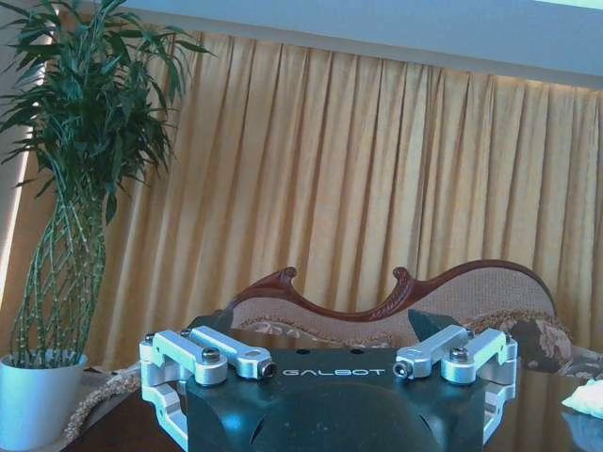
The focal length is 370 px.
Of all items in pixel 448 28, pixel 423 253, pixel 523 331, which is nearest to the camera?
pixel 523 331

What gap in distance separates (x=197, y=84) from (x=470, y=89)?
1846 millimetres

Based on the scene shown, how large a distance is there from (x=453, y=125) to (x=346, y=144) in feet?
2.435

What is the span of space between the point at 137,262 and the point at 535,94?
2886mm

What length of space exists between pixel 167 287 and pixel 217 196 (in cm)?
66.3

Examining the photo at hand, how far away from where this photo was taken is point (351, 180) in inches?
95.39

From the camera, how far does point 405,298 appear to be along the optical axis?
1.859 metres

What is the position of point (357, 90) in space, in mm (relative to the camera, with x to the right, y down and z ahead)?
(360, -935, 2473)

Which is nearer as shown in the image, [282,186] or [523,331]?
[523,331]

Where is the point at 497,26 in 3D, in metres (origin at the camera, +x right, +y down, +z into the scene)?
(0.997, -1.053, 1.897)

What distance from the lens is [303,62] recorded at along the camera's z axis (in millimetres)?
2473

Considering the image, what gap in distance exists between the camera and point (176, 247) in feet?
7.792

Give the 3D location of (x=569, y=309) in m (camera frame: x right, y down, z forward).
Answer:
(1.734, 0.515, 2.399)

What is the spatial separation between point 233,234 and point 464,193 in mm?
1553

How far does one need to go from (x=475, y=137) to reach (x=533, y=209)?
2.028ft

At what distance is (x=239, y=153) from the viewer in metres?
2.425

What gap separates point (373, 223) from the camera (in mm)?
2379

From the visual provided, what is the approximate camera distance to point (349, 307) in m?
2.387

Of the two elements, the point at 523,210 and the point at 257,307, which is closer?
the point at 257,307

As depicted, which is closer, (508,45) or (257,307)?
(257,307)

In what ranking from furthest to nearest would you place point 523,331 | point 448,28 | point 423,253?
point 423,253
point 448,28
point 523,331

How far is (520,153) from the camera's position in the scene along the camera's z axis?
97.99 inches

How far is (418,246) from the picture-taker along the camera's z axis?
240.4 cm
